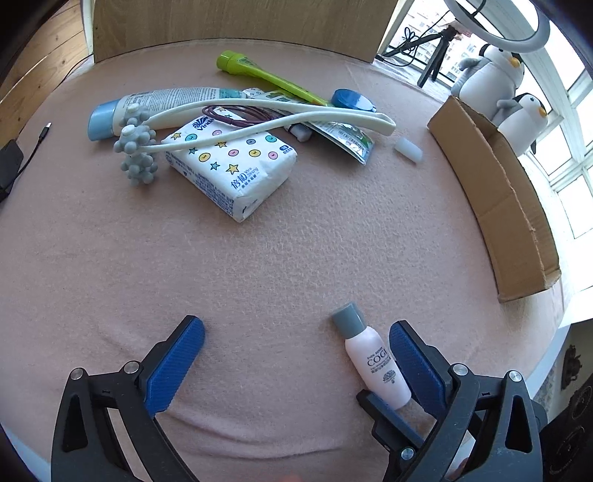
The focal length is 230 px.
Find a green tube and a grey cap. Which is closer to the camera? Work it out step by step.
Green tube: pixel (233, 62), depth ≈ 16.9 cm
Grey cap: pixel (348, 320), depth ≈ 11.8 cm
Compare the depths: 11.8 < 16.9
Closer to the camera: grey cap
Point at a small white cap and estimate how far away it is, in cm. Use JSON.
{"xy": [402, 146], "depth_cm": 19.4}
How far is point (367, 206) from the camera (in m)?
0.162
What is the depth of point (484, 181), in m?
0.177
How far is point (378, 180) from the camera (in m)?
0.176
